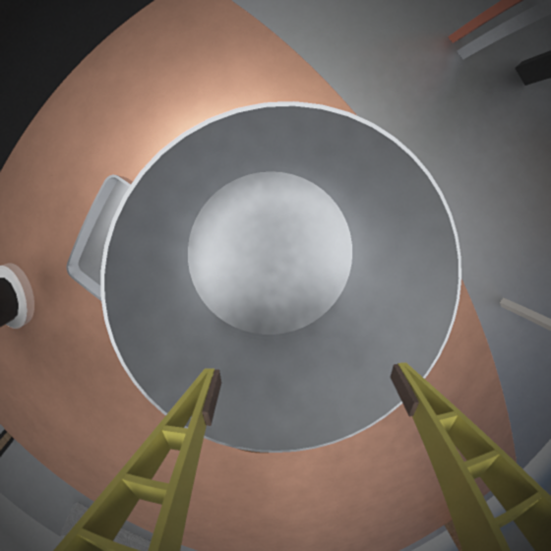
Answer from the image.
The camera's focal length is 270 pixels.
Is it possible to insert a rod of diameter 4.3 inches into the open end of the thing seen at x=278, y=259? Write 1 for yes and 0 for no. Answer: 1
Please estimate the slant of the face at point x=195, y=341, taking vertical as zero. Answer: 3°
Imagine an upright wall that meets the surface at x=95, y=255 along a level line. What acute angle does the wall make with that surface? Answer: 90°
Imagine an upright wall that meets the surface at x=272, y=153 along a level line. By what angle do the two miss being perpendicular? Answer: 87°
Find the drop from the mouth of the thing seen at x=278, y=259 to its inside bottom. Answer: 6.1 inches
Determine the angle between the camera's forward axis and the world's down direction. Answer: 15°
